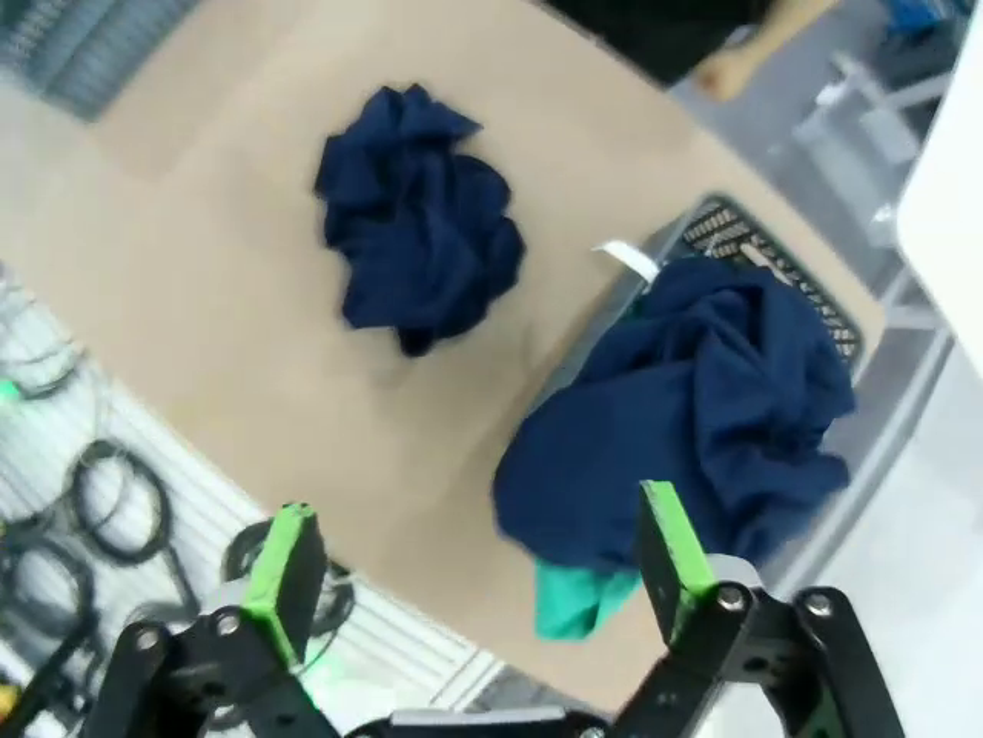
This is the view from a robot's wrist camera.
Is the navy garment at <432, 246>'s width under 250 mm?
yes

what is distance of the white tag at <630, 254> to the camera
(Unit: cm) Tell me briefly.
The camera sees the white tag at <630, 254> at a depth of 43 cm.

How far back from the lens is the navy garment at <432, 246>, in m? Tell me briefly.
The z-distance from the camera to the navy garment at <432, 246> is 0.45 m.

